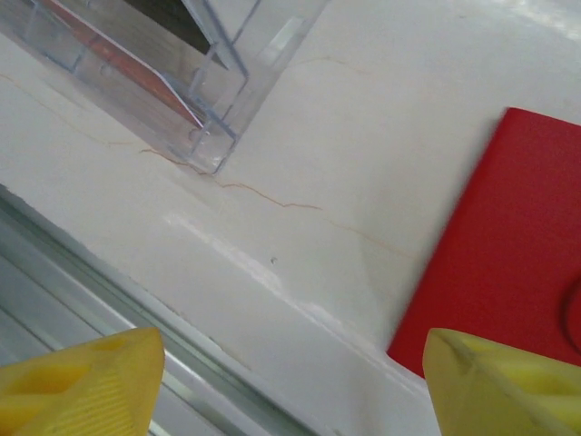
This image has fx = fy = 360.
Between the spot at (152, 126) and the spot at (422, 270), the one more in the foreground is the spot at (422, 270).
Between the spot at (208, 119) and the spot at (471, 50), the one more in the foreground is the spot at (471, 50).
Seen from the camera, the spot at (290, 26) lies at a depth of 6.2 in.
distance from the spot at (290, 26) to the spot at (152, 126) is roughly 3.3 in
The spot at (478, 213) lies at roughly 5.3 in from the camera.
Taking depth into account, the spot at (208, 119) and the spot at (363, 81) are 2.9 in apart.
